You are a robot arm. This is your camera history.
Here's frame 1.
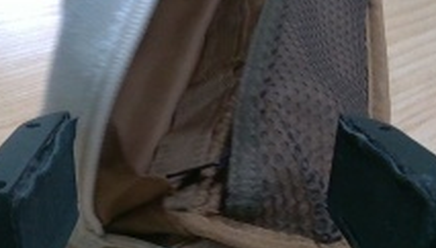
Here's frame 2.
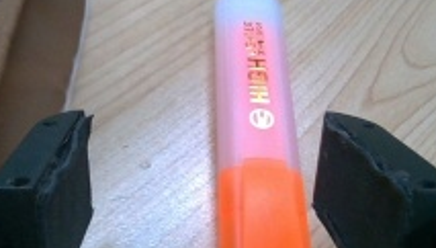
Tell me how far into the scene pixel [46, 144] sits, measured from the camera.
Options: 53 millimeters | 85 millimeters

85 millimeters

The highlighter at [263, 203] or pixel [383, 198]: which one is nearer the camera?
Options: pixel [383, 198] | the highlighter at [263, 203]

pixel [383, 198]

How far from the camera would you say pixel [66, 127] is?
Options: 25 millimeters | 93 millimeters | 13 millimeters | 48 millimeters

93 millimeters

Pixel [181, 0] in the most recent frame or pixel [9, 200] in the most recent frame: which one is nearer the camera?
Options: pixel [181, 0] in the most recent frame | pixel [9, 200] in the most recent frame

pixel [9, 200] in the most recent frame

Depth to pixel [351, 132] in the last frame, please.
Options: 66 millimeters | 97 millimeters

97 millimeters

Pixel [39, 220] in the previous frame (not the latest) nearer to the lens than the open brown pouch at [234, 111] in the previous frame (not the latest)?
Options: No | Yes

Yes

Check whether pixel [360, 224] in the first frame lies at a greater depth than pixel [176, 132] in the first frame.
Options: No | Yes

No

